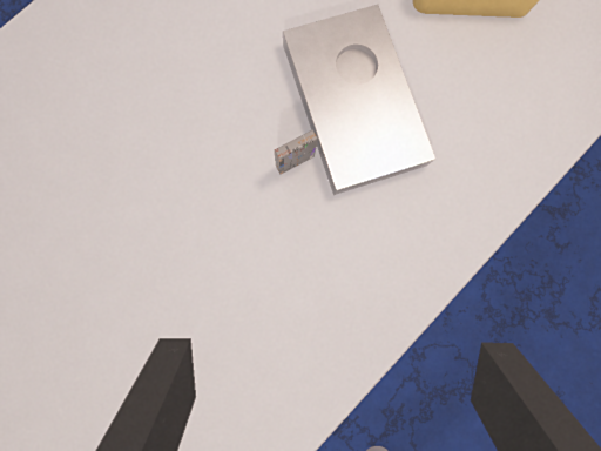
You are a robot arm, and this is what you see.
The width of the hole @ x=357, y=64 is 4.4 cm.
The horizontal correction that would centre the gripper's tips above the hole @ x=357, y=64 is 24.4 cm.
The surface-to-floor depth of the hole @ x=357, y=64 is 1.0 cm.
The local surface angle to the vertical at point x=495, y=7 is 0 deg.
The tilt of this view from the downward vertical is 7 deg.
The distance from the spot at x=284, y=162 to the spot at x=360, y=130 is 8.5 cm.
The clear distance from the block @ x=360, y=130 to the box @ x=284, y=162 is 0.6 cm.
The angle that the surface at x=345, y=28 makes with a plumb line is 90 deg.
